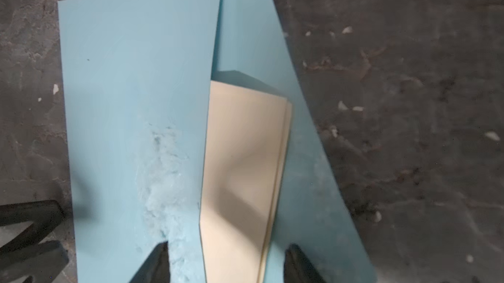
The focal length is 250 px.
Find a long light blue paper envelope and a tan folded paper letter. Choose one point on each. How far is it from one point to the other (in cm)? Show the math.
Long light blue paper envelope: at (128, 84), depth ≈ 13.2 cm
Tan folded paper letter: at (241, 180), depth ≈ 11.3 cm
Difference across the image ≈ 7.4 cm
Depth difference = 13.2 - 11.3 = 1.9 cm
Total distance = sqrt(difference across the image^2 + depth difference^2) = sqrt(7.4^2 + 1.9^2) = 7.6 cm
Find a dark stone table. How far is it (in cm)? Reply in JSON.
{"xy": [462, 48], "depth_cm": 8.4}
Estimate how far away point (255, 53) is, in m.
0.108
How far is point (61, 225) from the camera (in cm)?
16.2
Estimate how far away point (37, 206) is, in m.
0.148
